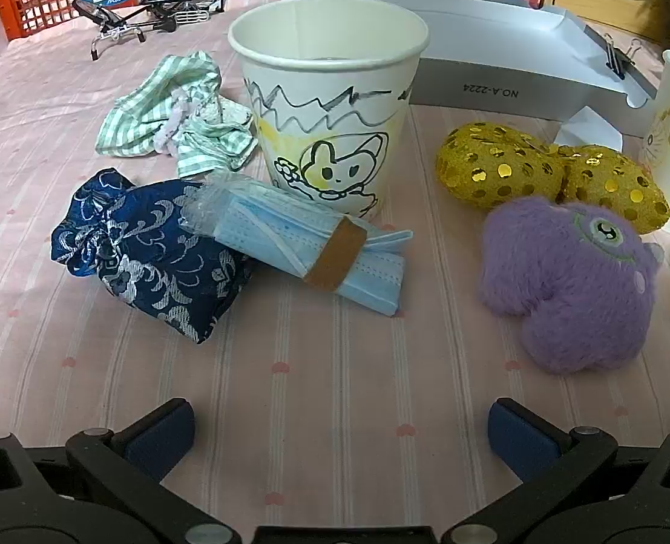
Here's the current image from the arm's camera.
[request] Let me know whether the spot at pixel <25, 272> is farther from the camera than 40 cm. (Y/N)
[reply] N
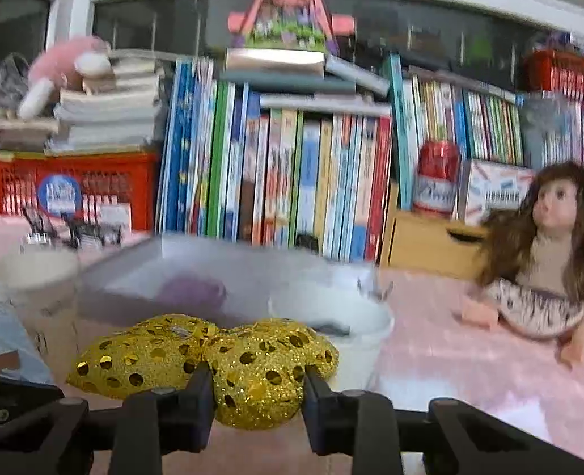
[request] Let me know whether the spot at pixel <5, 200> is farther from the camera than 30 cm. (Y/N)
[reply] Y
